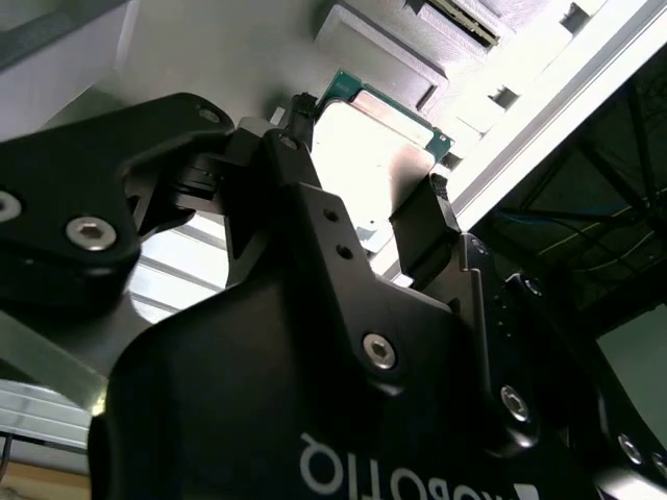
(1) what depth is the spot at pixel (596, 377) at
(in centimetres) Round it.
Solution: 10 centimetres.
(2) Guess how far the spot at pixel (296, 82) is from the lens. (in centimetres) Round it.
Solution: 19 centimetres.
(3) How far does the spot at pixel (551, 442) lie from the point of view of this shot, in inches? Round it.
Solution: 3 inches.
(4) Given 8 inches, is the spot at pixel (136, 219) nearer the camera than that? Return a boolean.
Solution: True
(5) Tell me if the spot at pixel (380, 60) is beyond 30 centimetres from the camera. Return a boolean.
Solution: False
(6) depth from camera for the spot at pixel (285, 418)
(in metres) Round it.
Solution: 0.06 metres.
